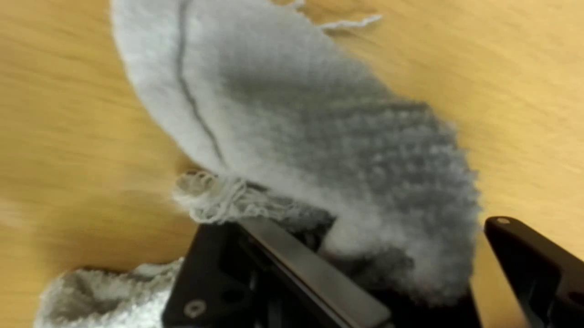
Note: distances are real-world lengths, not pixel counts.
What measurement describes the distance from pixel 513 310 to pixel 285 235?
6.0 centimetres

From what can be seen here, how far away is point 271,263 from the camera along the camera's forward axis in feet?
0.323

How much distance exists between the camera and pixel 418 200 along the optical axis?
0.090m

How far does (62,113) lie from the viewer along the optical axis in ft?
0.365

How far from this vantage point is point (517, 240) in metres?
0.105

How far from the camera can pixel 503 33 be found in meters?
0.130

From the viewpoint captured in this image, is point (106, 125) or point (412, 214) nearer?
point (412, 214)

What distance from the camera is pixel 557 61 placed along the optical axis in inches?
5.57

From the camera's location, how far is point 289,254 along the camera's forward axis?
9.5 centimetres

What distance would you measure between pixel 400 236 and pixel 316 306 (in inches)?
1.13

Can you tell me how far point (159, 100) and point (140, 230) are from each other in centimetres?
5.9

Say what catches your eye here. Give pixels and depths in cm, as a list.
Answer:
- cloth (283, 86): 11.0 cm

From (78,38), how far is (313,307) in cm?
10.4

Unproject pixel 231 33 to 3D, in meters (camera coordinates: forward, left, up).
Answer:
(0.106, 0.020, 0.042)

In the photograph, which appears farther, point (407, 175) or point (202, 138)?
point (202, 138)

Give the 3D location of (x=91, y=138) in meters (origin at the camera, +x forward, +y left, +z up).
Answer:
(0.117, 0.070, 0.010)

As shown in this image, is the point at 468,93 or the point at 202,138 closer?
the point at 202,138

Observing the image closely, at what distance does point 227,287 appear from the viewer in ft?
0.288
